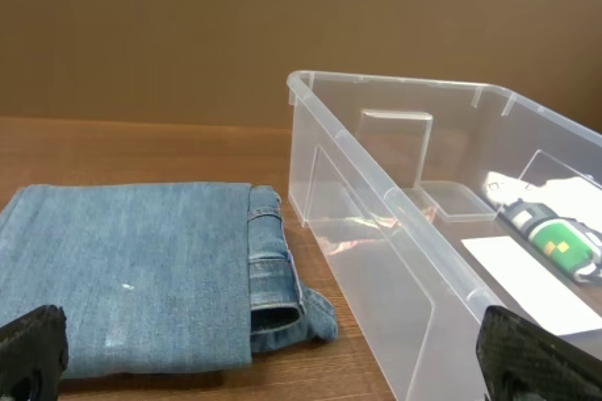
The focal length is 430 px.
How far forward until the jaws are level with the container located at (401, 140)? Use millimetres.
390 mm.
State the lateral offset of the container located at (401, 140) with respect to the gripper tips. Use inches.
5.7 in right.
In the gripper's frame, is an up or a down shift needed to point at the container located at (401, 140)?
Down.
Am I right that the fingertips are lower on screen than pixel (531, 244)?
Yes.
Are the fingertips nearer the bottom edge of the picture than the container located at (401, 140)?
Yes.
